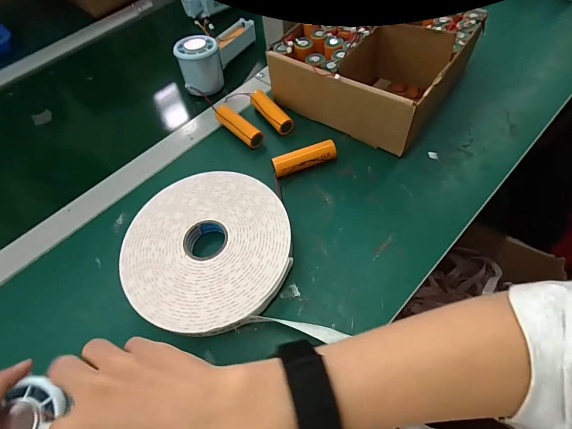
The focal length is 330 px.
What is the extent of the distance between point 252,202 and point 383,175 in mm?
146

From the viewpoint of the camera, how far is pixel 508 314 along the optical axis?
17.8cm

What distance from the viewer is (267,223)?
32.0 centimetres

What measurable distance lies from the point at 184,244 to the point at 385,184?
217 millimetres

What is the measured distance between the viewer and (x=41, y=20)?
735mm

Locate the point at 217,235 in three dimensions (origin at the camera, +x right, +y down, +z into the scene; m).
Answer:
(-0.072, 0.022, 0.345)

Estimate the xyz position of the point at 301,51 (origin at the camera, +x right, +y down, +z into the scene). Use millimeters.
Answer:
(18, -189, 383)

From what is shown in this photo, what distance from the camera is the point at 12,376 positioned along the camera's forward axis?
0.222 m

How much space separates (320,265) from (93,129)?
2.426 ft

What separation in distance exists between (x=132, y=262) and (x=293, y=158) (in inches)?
7.58

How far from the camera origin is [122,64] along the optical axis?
683mm

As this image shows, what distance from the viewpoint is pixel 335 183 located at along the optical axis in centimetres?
36.6

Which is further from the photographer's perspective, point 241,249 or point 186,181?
point 186,181

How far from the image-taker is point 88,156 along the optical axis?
0.936 m

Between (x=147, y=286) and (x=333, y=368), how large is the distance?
19.5 cm

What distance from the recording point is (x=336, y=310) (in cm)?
29.2

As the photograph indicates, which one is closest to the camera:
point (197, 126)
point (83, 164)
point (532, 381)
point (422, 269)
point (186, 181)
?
point (532, 381)

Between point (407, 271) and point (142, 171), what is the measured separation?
0.323 m

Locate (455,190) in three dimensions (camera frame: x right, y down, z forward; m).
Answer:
(0.176, -0.025, 0.343)

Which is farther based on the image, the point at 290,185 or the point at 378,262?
the point at 290,185

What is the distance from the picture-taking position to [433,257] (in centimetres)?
30.9

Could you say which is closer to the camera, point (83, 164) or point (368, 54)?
point (368, 54)

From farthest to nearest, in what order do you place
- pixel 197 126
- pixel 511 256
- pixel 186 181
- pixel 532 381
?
pixel 511 256 > pixel 197 126 > pixel 186 181 > pixel 532 381
